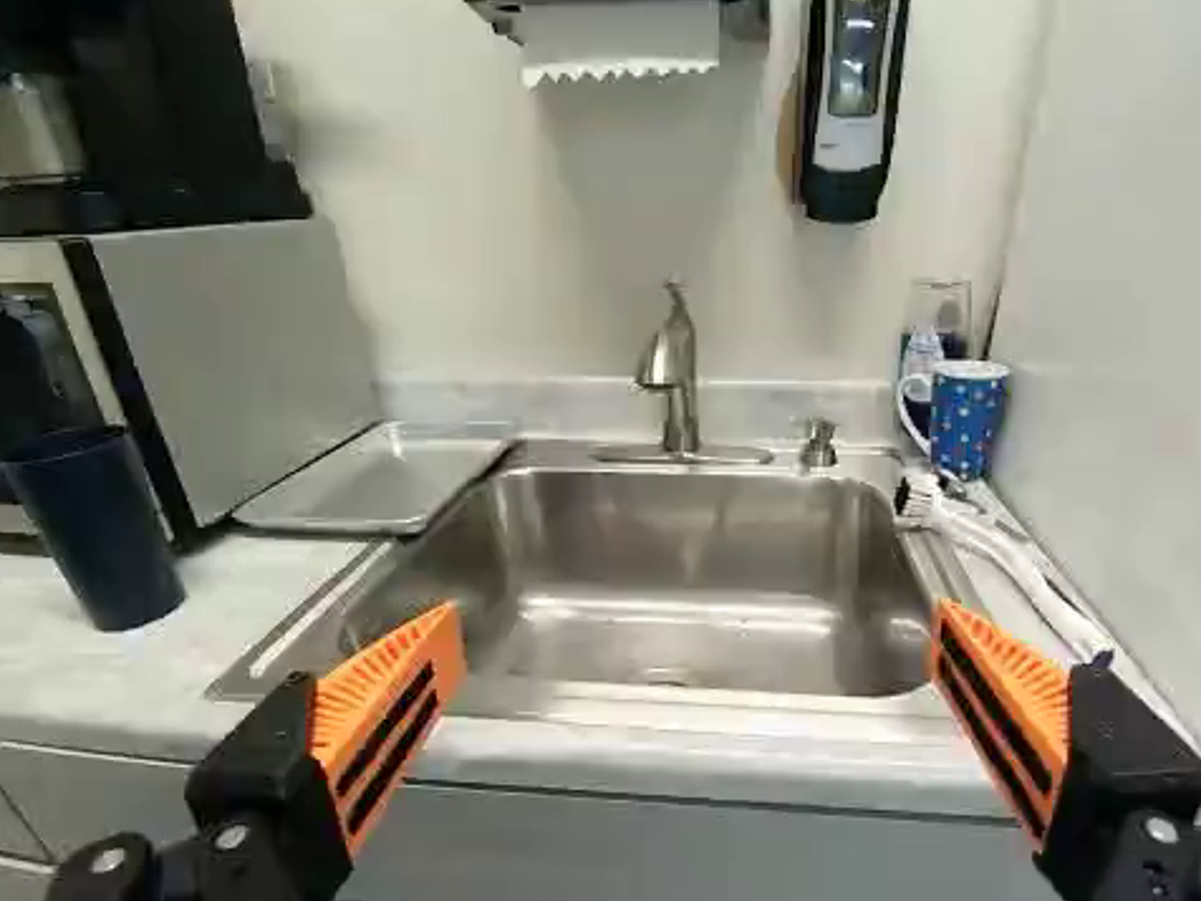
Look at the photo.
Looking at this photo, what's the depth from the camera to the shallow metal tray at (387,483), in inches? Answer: Roughly 31.5 inches from the viewpoint.
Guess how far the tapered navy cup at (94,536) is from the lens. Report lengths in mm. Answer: I'd say 492 millimeters.
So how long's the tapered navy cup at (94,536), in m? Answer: Looks like 0.182 meters.
